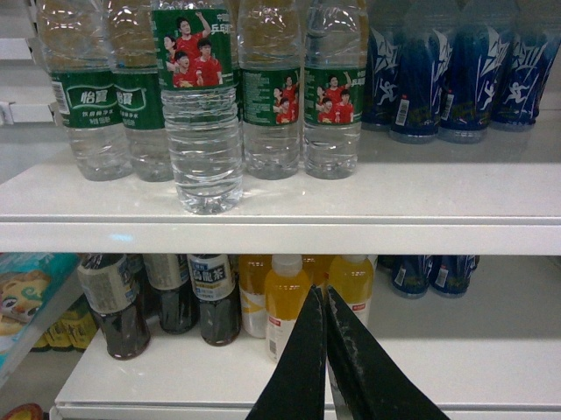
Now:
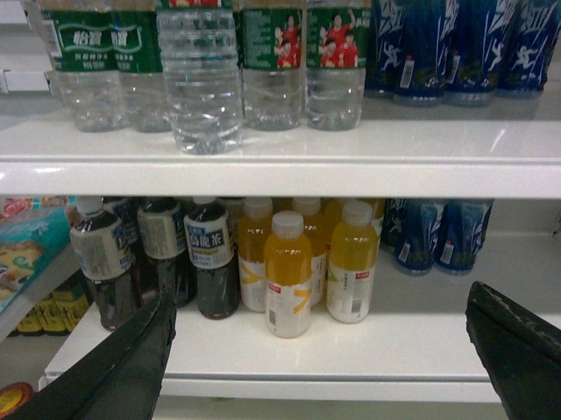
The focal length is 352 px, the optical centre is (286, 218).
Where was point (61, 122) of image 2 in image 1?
[68, 166]
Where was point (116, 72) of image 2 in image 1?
[121, 125]
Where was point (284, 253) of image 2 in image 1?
[283, 288]
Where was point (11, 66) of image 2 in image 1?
[17, 97]
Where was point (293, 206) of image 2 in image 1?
hidden
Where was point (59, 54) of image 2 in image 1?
[67, 112]
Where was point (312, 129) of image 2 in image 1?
[310, 177]
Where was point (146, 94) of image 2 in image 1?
[150, 147]
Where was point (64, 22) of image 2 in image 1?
[72, 84]
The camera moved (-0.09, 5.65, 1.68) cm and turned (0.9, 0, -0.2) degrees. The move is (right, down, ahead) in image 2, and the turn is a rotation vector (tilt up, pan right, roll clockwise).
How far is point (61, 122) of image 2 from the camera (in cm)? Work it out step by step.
Same point in image 1: (68, 166)
Lens distortion: small
Without the rotation = (68, 166) rotated by (-0.9, 0, 0.2) degrees = (69, 171)
Parallax in y = 171 - 122 = 49 px
Pixels from centre = 171 - 218 = -47 px
Depth = (focal length * move down - pixels from centre * move ahead) / parallax = (352 * 5.65 - (-47) * 1.68) / 49 = (1988.8 - (-78.96)) / 49 = 2067.76 / 49 = 42.2 cm
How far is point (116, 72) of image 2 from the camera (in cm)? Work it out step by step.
Same point in image 1: (121, 125)
Lens distortion: small
Without the rotation = (121, 125) rotated by (-0.9, 0, 0.2) degrees = (122, 130)
Parallax in y = 130 - 72 = 58 px
Pixels from centre = 130 - 218 = -88 px
Depth = (focal length * move down - pixels from centre * move ahead) / parallax = (352 * 5.65 - (-88) * 1.68) / 58 = (1988.8 - (-147.84)) / 58 = 2136.64 / 58 = 36.8 cm
